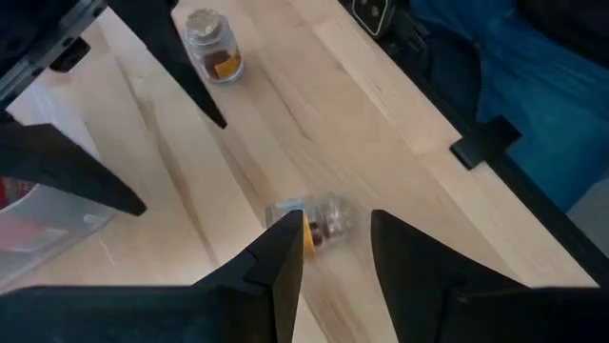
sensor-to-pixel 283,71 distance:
299 mm
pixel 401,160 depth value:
260 mm
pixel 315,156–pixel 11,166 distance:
190 mm
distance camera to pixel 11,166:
137 mm
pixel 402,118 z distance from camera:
275 mm
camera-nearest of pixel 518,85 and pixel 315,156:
pixel 315,156
